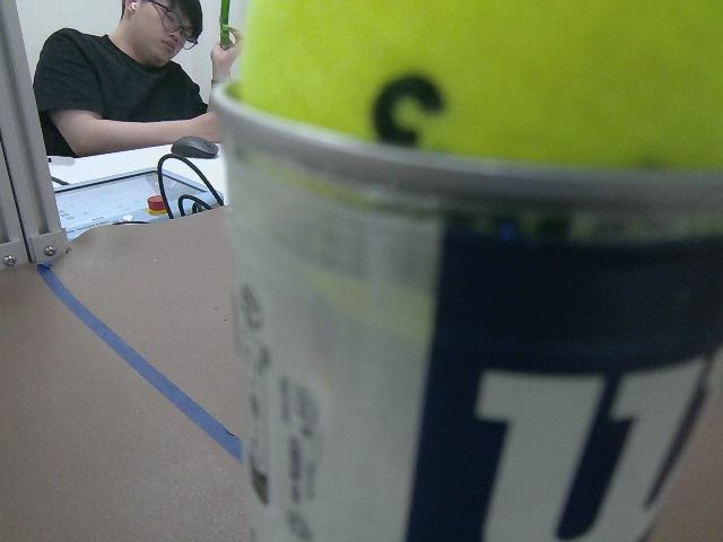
Q1. Would you say point (10, 160) or point (278, 361) is farther from the camera?
A) point (10, 160)
B) point (278, 361)
A1. A) point (10, 160)

Q2. Between point (278, 361) and point (10, 160), what's the distance?
A) 87.4 centimeters
B) 42.6 centimeters
A2. B) 42.6 centimeters

Q3. Between point (120, 399) and point (557, 365), what's the distance?
A) 29.5 centimeters
B) 56.2 centimeters
A3. A) 29.5 centimeters

Q4. At what distance from the camera does point (557, 365) appear?
A) 4.8 centimeters
B) 9.8 centimeters
A4. B) 9.8 centimeters

Q5. Looking at this photo, is point (642, 148) farther from the camera than point (120, 399)?
A) No
B) Yes
A5. A) No

Q6. hey which is further back, point (379, 473) or point (630, 428)
A) point (379, 473)
B) point (630, 428)
A6. B) point (630, 428)

Q7. I'd like to know the distance between point (642, 148) and point (630, 428).
A) 6.9 centimeters
B) 3.5 centimeters
A7. A) 6.9 centimeters

